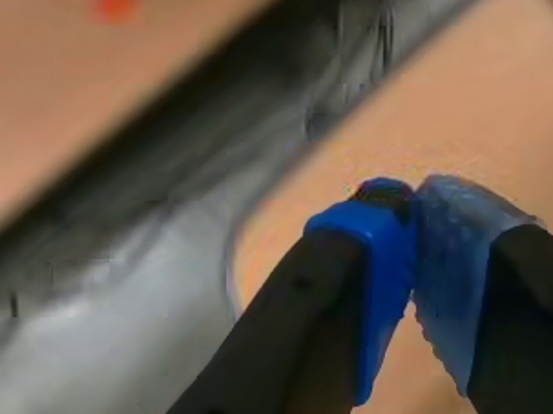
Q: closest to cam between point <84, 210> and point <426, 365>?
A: point <426, 365>
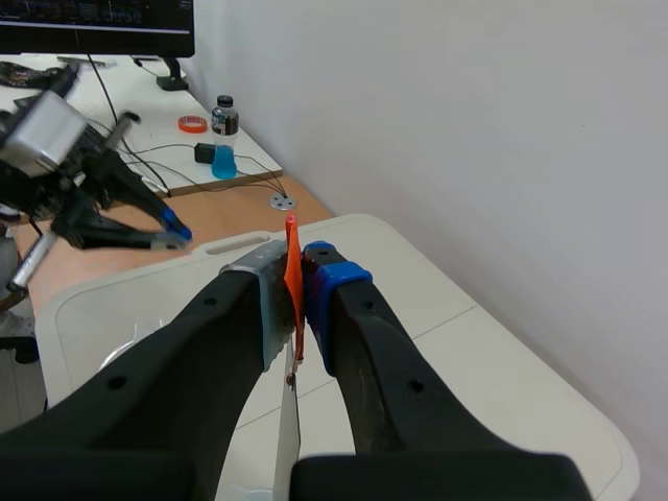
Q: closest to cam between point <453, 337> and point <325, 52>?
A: point <453, 337>
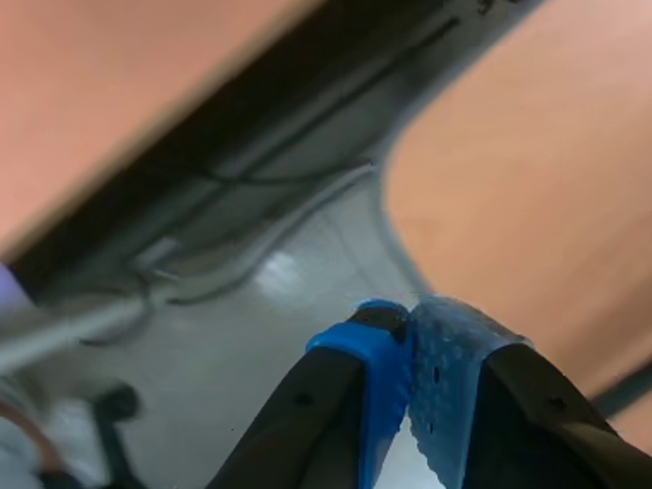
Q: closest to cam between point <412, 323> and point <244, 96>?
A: point <412, 323>
